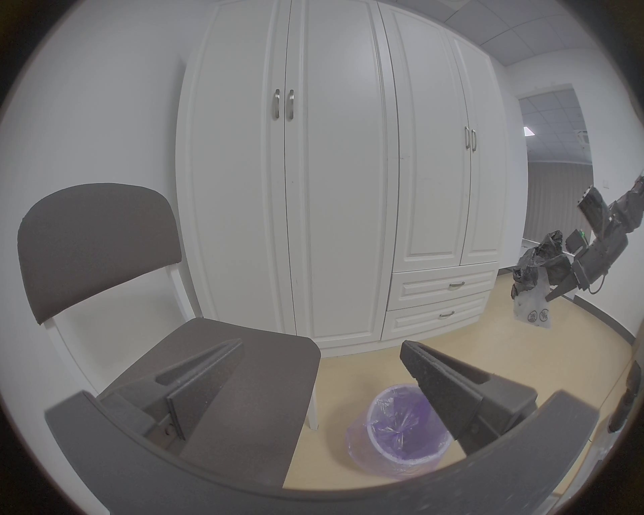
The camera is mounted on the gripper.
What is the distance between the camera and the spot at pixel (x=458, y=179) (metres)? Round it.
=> The depth is 0.58 m.
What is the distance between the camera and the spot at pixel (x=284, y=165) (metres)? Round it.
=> The depth is 0.51 m.
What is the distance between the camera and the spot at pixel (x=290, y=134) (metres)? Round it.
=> The depth is 0.48 m.
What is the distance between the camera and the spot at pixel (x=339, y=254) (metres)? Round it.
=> The depth is 0.63 m.
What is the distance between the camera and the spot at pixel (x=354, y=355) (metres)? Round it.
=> The depth is 0.81 m.
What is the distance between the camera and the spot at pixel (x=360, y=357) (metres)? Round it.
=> The depth is 0.79 m.
